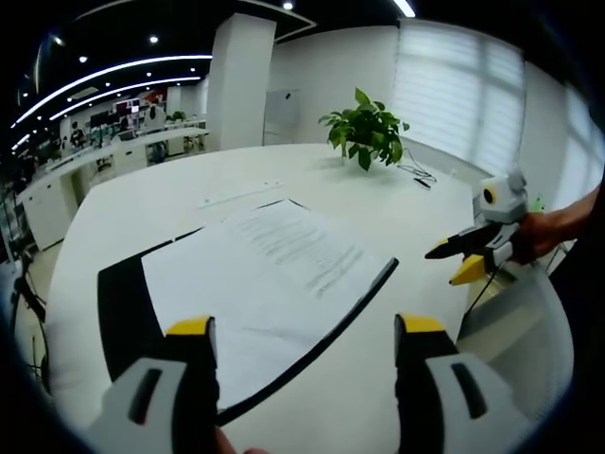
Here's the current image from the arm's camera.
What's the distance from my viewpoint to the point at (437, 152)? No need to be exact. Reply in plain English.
In this image, the depth of the point at (437, 152) is roughly 1806 mm.
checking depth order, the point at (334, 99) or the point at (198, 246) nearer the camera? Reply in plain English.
Looking at the point at (334, 99) and the point at (198, 246), the camera sits closer to the point at (198, 246).
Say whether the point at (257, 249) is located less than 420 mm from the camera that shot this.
yes
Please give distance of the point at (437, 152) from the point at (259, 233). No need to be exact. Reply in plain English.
Straight-line distance, the point at (437, 152) to the point at (259, 233): 2322 mm.
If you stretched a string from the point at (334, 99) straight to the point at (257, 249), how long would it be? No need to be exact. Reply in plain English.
The vector from the point at (334, 99) to the point at (257, 249) has a length of 2794 mm.
